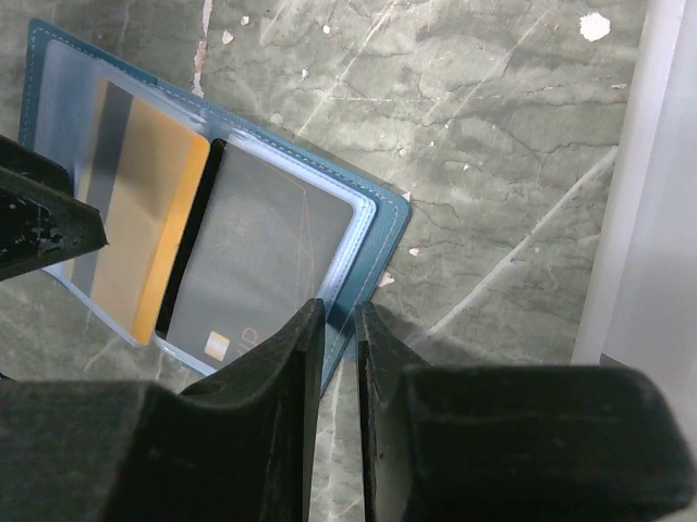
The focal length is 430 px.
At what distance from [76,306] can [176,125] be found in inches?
4.34

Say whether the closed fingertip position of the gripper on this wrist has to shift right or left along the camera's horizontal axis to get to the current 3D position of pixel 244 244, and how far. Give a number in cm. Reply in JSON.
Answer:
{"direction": "left", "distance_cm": 3.8}

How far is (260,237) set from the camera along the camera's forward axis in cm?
15.3

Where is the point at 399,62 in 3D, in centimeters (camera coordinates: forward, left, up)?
(12.9, -1.3, 5.9)

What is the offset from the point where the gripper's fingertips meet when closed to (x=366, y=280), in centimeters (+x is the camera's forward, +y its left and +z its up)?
(-0.3, -0.6, 0.9)

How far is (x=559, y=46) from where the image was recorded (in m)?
0.116

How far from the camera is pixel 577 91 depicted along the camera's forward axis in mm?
117

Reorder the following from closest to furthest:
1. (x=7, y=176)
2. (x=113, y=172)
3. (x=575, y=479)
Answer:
(x=575, y=479), (x=7, y=176), (x=113, y=172)

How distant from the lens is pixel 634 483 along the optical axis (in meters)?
0.028

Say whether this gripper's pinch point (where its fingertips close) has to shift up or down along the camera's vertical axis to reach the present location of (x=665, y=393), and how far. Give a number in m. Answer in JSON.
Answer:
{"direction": "down", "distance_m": 0.025}

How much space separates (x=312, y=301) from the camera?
0.146 m

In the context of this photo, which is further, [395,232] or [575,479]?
[395,232]

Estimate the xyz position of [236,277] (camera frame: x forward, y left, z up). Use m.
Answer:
(0.160, 0.045, -0.007)

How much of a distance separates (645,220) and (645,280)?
0.018 m

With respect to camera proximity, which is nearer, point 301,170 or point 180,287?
point 301,170

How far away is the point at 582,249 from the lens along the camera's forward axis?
0.127m

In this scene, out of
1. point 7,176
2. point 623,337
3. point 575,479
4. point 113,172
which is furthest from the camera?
point 113,172

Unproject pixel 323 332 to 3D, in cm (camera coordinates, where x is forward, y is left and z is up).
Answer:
(14.9, 1.1, -2.6)

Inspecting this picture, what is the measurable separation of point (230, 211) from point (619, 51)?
128 mm

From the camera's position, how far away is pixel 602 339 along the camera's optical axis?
0.132m

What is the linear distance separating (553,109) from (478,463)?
0.117 meters

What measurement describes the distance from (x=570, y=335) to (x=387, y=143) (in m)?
0.084

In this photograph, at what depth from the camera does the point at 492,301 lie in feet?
0.458

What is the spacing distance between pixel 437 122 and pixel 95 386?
0.119 m

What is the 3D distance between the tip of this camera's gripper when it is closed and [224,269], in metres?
0.049

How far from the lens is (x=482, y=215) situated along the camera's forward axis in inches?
5.26
